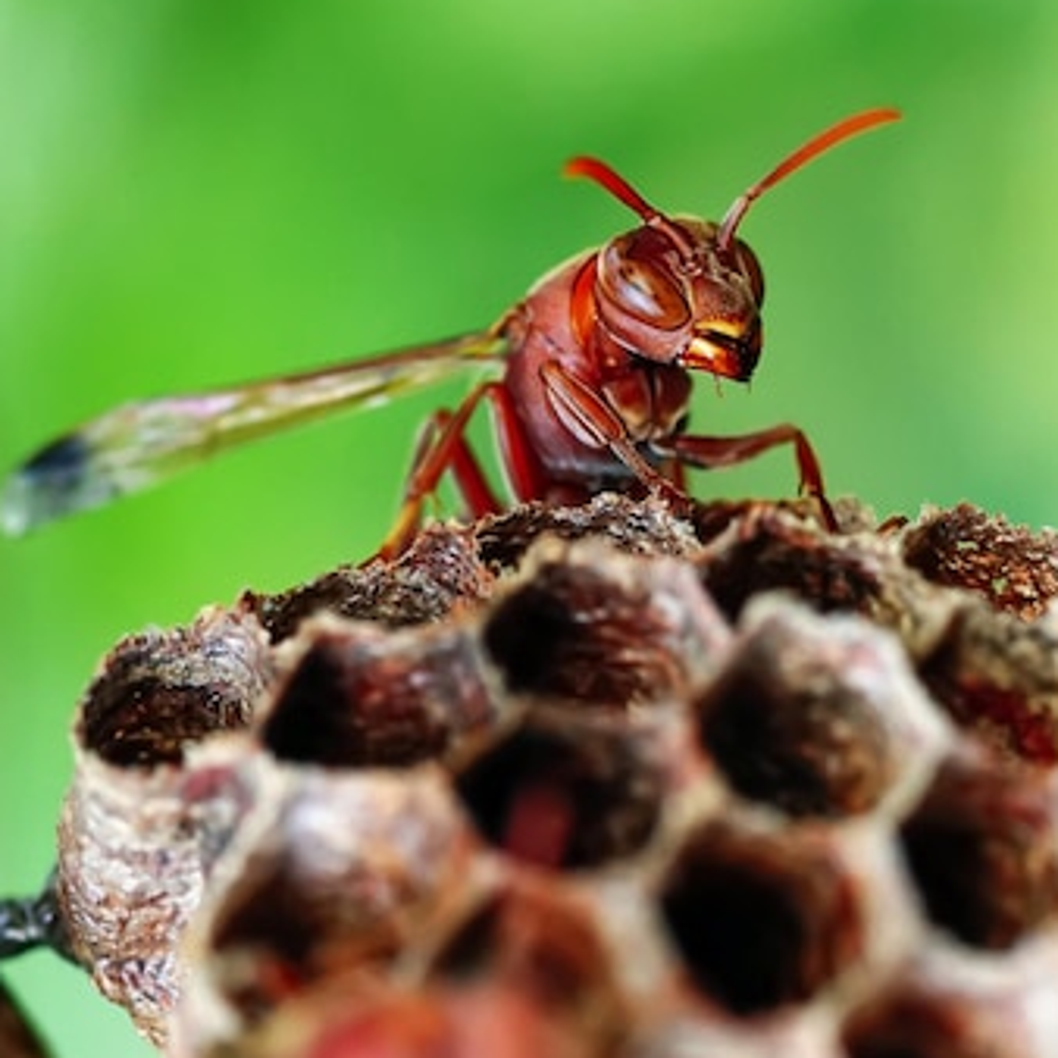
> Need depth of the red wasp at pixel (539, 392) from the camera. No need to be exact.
73 mm
